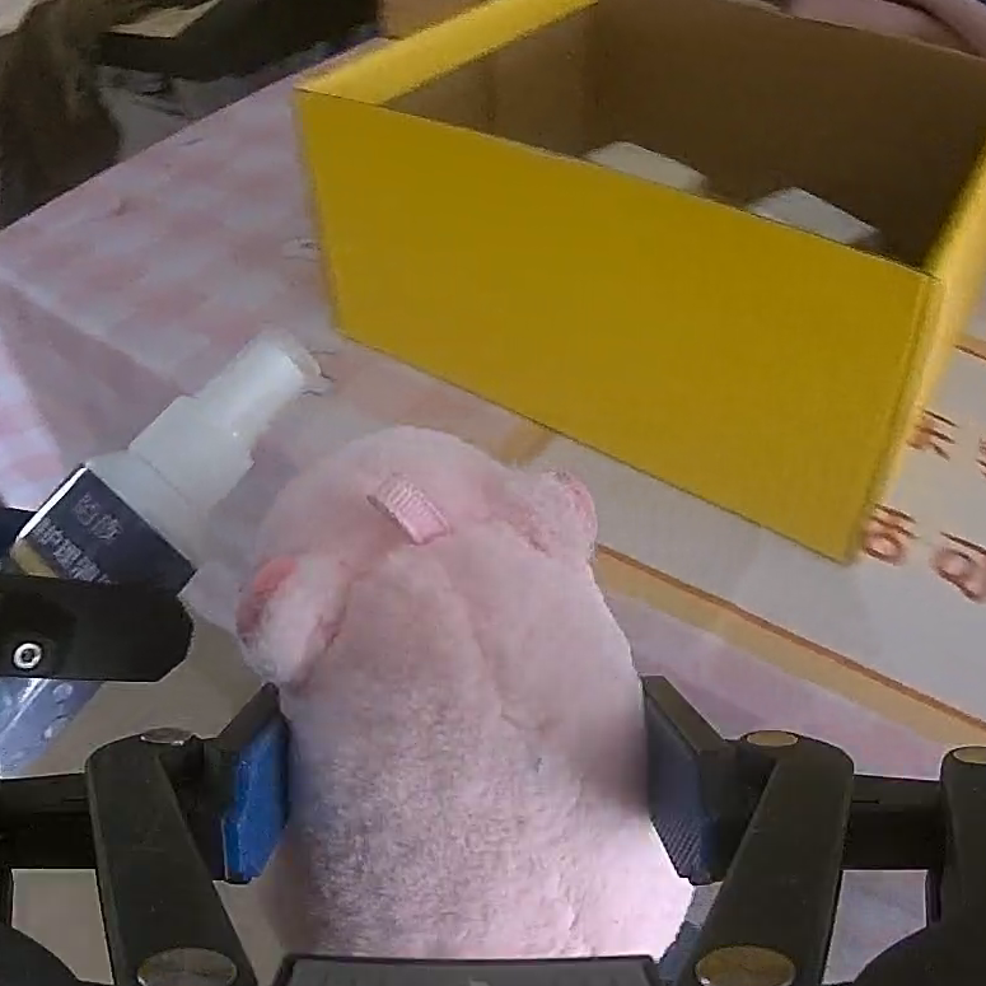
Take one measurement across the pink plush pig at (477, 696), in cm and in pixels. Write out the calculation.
Real size ≈ 4.4 cm
Endpoints: (290, 721), (637, 676)
Size in pixels = √((637 - 290)² + (721 - 676)²) = 350 px
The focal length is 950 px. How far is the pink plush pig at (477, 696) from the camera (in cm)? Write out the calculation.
Depth = focal length × real size / size in pixels = 950 × 4.4 / 350 = 11.9 cm
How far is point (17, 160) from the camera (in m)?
0.864
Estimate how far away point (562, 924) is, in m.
0.105
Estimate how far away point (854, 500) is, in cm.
28.6
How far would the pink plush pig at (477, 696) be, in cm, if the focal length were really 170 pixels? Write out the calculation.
Depth = focal length × real size / size in pixels = 170 × 4.4 / 350 = 2.1 cm
